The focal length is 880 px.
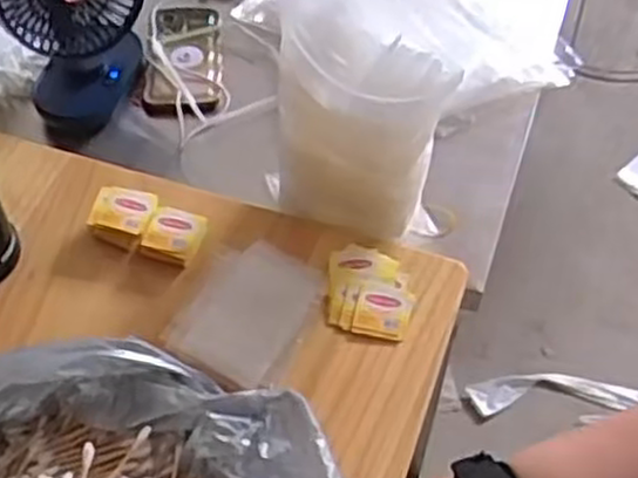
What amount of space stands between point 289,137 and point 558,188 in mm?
850

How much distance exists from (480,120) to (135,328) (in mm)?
433

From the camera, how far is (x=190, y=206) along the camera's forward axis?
2.583 ft

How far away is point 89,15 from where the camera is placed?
92.9 cm

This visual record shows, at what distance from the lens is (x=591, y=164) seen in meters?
1.534

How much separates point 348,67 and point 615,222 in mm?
926

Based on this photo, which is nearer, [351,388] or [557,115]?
[351,388]

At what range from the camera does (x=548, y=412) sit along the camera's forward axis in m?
1.247

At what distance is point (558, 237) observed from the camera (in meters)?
1.420

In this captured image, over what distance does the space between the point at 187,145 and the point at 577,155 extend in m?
0.853

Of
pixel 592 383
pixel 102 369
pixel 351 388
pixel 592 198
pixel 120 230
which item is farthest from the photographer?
pixel 592 198

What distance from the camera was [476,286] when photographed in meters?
0.812

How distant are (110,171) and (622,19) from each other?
52.94 inches

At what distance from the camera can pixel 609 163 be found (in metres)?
1.541

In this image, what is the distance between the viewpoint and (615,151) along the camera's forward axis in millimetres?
1558

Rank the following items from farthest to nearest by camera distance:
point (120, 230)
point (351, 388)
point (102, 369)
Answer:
1. point (120, 230)
2. point (351, 388)
3. point (102, 369)

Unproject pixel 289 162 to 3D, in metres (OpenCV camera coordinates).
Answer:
(-0.026, -0.068, 0.777)

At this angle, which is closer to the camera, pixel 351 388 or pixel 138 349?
pixel 138 349

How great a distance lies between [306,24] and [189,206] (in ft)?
0.694

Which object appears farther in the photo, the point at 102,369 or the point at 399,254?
the point at 399,254

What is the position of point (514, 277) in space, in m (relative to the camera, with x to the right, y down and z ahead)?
(0.306, 0.060, 1.370)

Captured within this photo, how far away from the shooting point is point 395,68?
0.674 metres

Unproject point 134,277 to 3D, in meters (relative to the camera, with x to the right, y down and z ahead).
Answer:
(-0.156, 0.032, 0.751)
